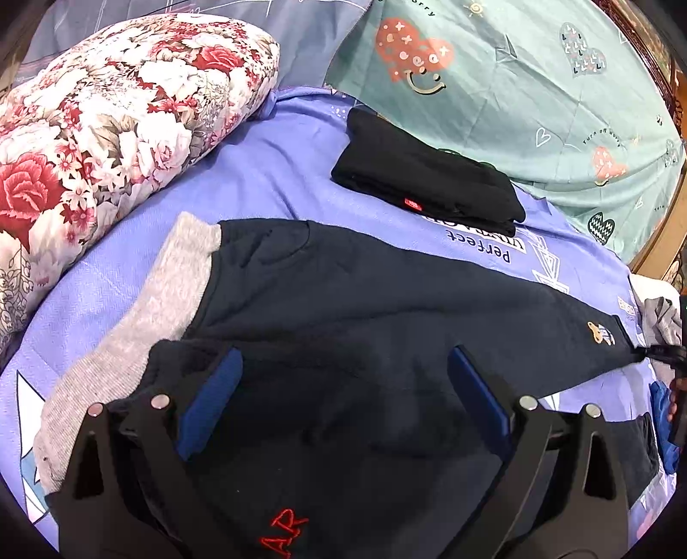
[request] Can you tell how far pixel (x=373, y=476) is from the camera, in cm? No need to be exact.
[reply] 10 centimeters
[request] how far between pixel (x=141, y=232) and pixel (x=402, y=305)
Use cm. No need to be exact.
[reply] 22 centimeters
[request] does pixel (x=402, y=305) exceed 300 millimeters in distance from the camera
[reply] No
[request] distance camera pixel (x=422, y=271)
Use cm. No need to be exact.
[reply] 20 centimeters
